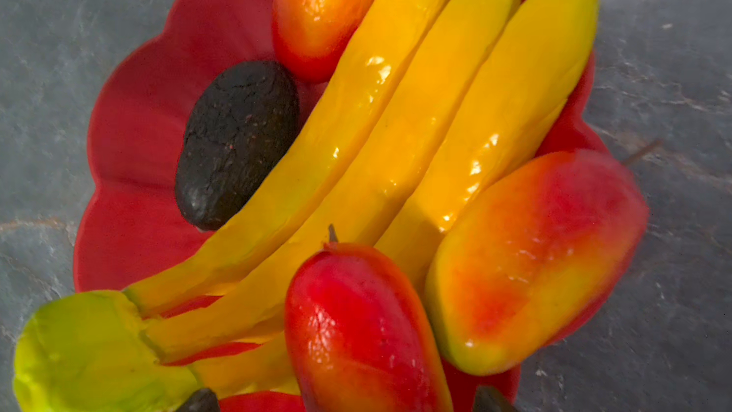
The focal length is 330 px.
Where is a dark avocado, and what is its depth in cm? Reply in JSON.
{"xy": [241, 132], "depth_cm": 16.6}
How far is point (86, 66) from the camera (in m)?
0.265
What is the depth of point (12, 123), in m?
0.271
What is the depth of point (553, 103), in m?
0.129
